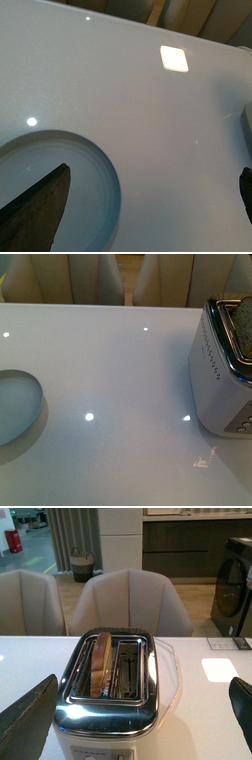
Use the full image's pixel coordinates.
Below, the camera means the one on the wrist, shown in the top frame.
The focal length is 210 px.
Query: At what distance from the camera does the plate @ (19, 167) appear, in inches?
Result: Close to 12.1 in.
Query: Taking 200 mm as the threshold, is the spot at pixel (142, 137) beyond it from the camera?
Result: Yes
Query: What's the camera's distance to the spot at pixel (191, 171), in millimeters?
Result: Maybe 407 mm.
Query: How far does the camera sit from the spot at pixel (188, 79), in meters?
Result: Estimated at 0.535 m.
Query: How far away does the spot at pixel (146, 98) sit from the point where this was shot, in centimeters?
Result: I'd say 45.8 cm.
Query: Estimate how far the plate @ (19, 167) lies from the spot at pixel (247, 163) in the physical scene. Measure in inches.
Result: I'd say 17.9 in.
